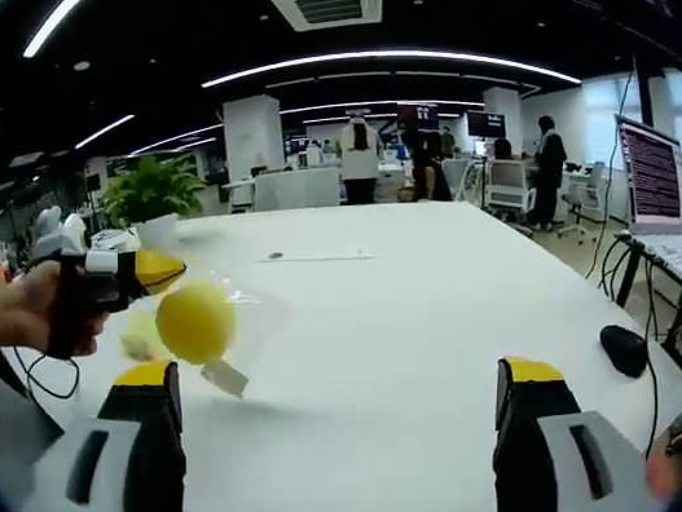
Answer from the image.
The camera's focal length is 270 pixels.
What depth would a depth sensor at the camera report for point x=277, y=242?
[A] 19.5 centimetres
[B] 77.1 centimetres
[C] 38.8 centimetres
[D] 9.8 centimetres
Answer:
B
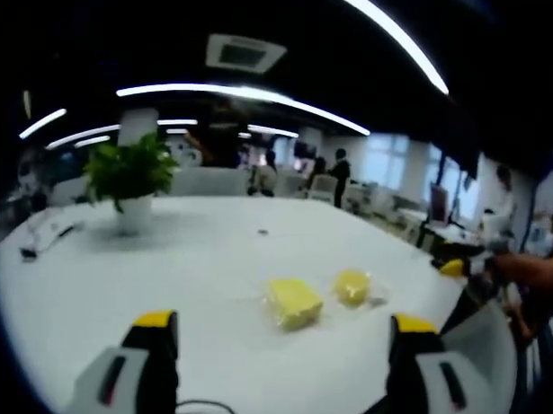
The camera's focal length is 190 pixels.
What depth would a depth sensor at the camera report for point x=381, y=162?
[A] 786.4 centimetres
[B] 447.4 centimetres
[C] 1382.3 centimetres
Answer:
B
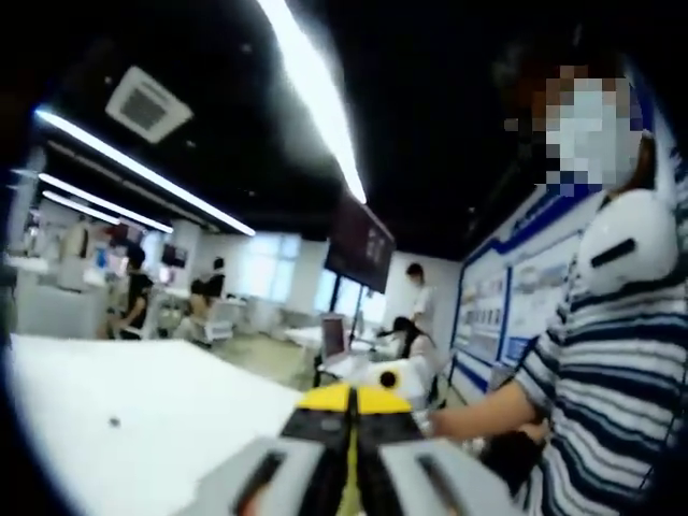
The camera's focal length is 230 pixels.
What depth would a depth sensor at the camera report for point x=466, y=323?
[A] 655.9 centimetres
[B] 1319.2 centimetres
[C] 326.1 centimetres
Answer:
C
